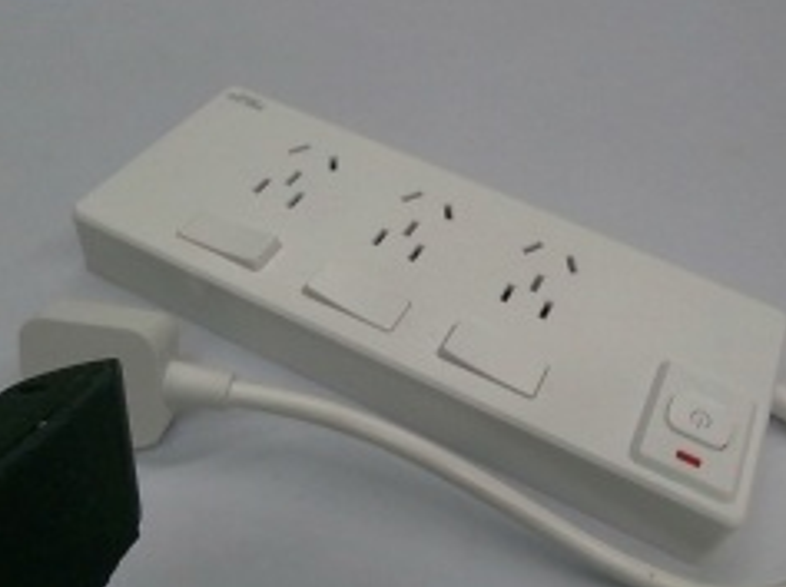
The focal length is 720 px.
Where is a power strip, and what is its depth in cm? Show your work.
Location: (528, 339)
Endpoints: (143, 154), (756, 447)
Size in the image = sqrt((756 - 143)^2 + (447 - 154)^2) = 679 px
Real size: about 20.9 cm
Distance from the camera = focal length * real size / size in the image = 720 * 20.9 / 679 = 22.2 cm
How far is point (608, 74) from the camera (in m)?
0.35
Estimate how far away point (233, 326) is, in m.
0.22
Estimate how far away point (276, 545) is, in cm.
18.7
